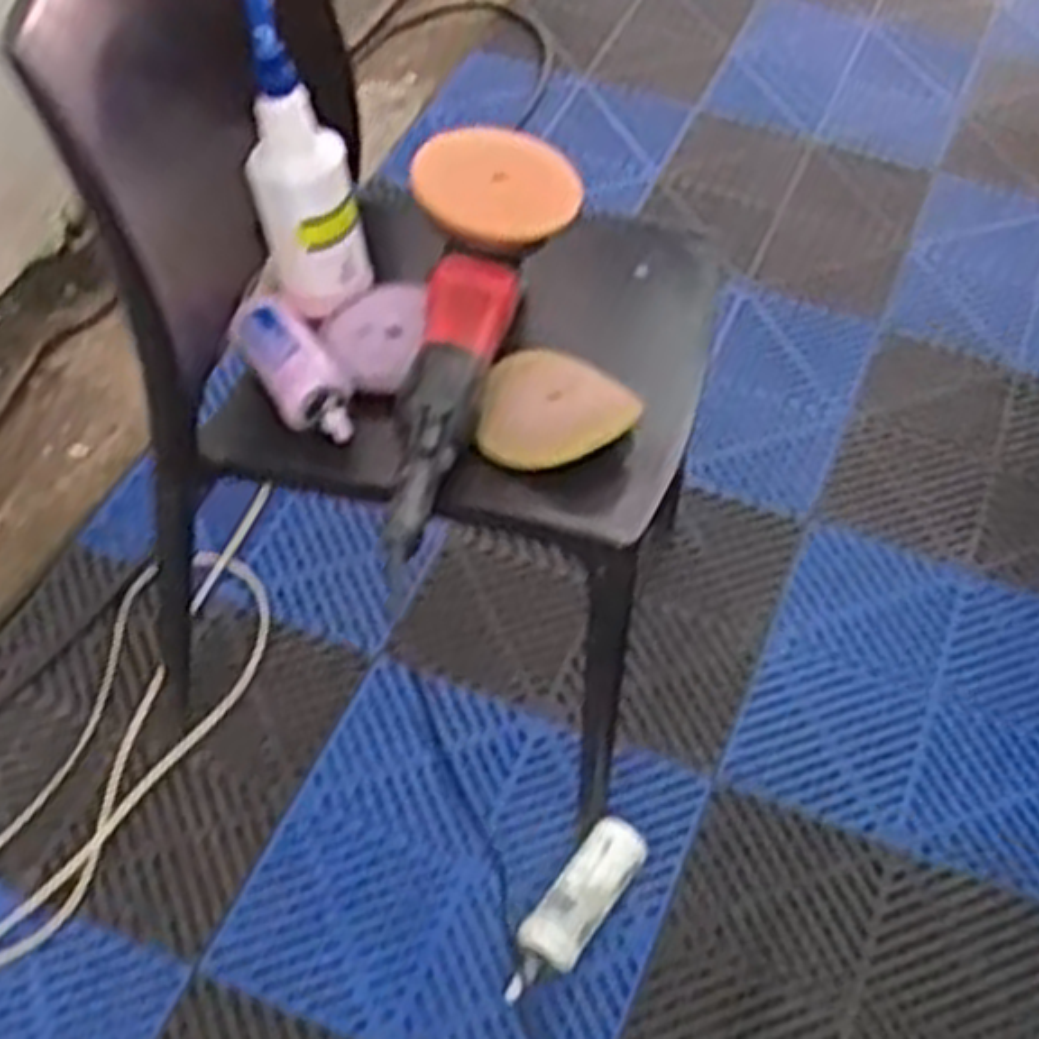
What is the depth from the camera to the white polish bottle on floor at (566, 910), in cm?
138.1
